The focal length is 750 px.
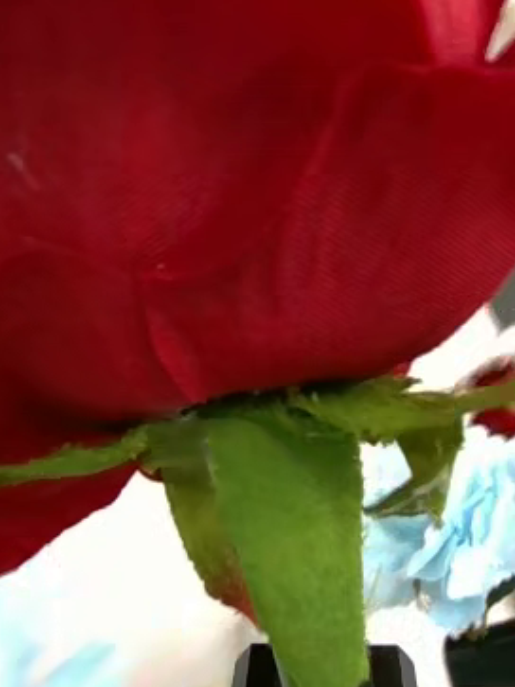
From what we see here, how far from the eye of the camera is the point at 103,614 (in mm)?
389

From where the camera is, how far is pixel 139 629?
39.9cm

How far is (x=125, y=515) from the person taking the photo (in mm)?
431

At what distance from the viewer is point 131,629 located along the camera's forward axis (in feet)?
1.300
